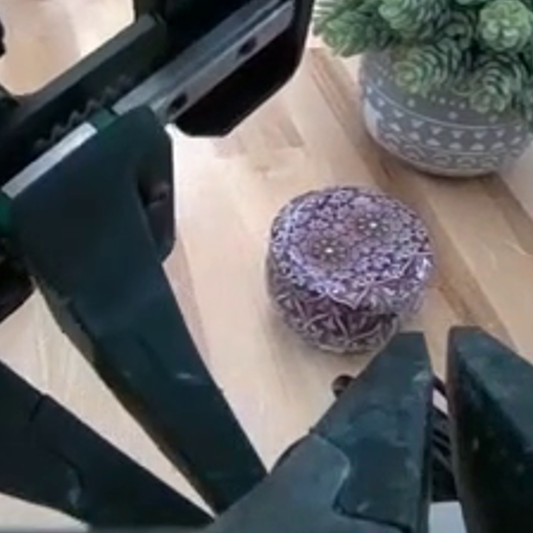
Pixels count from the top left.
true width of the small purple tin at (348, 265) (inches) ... 2
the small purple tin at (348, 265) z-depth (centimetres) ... 27
